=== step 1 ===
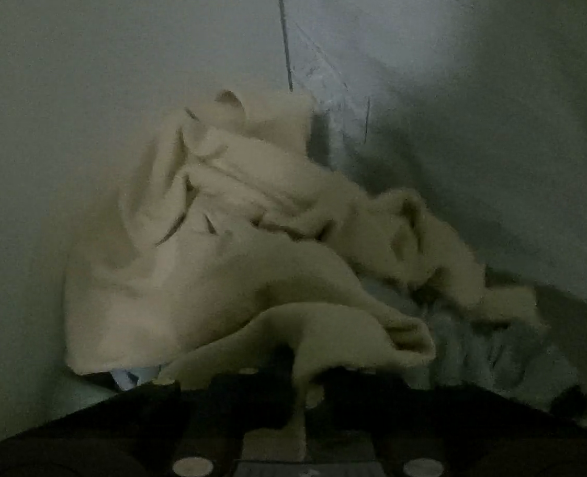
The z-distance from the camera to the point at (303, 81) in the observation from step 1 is three hundred fifty millimetres.
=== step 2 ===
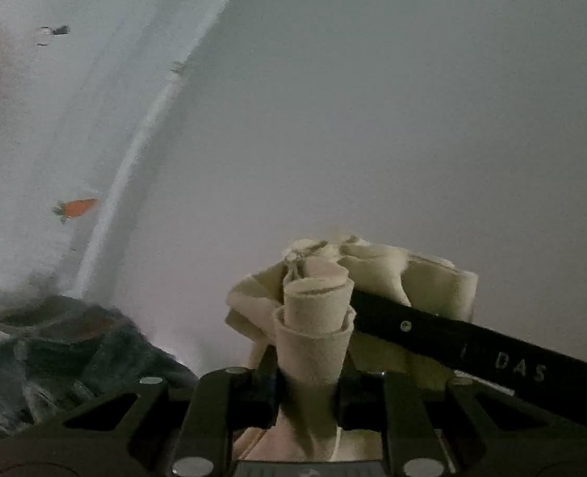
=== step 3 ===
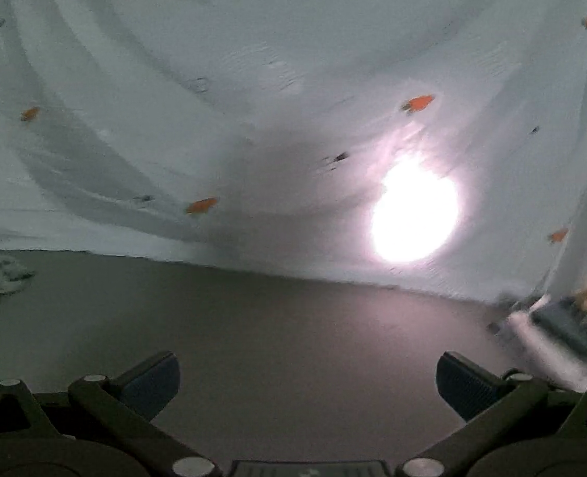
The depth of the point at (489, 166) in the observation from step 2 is three hundred twenty-five millimetres.
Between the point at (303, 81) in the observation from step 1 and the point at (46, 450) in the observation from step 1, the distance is three hundred fifty-three millimetres.
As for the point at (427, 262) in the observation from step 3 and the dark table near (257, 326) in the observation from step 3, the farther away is the point at (427, 262) in the observation from step 3.
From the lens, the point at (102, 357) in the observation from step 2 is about three hundred fourteen millimetres away.
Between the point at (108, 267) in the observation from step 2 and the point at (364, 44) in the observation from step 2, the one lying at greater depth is the point at (108, 267) in the observation from step 2.
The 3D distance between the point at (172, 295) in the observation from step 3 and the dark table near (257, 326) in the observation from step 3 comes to one hundred eighty-four millimetres.
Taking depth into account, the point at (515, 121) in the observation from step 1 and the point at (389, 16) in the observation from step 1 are one hundred forty-four millimetres apart.
